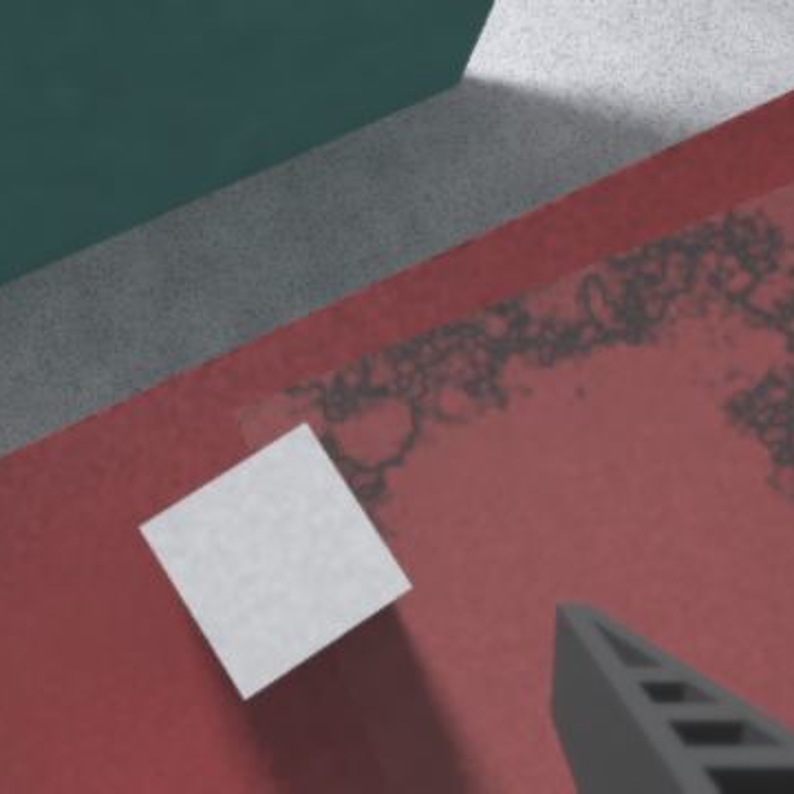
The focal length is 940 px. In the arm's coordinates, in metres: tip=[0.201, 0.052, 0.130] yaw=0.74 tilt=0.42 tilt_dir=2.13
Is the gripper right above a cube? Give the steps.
Cube: at (274, 559)
Spot straight below the gripper: (223, 616)
Gap right in the image ≈ 0.012 m
Gap up in the image ≈ 0.013 m
Image right, in the arm's axes = (cos(yaw), sin(yaw)) = (cos(0.74), sin(0.74)) = (0.738, 0.674)
Image up, in the arm's axes = (-sin(yaw), cos(yaw)) = (-0.674, 0.738)
Move = gap right * image right + gap up * image up = 0.012 * (0.738, 0.674) + 0.013 * (-0.674, 0.738) = (0.000, 0.018) m
Target = tip + move = (0.201, 0.052) + (0.000, 0.018) = (0.201, 0.070) m
Length of the move = sqrt(0.000^2 + 0.018^2) = 0.018 m
Lined up (within 0.02 m)? 0.018 < 0.02, so yes
